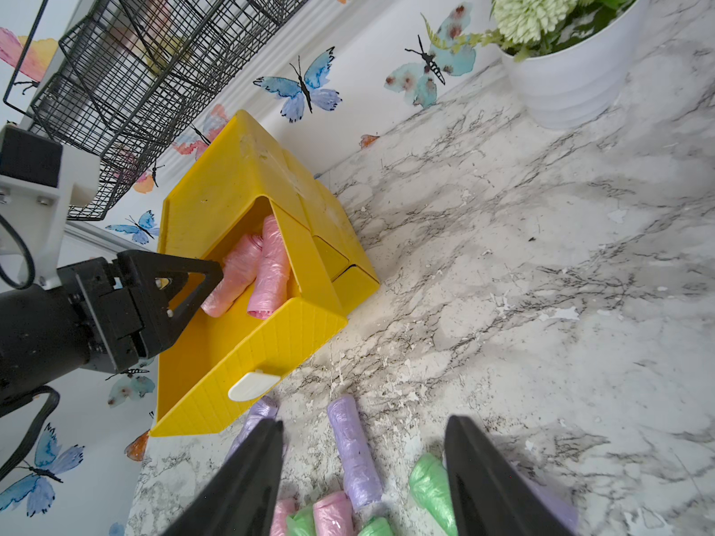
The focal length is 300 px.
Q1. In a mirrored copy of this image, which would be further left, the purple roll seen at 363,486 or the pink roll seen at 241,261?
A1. the purple roll

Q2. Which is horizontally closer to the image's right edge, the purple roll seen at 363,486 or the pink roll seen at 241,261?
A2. the purple roll

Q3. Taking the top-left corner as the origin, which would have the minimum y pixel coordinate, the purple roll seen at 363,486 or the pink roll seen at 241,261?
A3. the pink roll

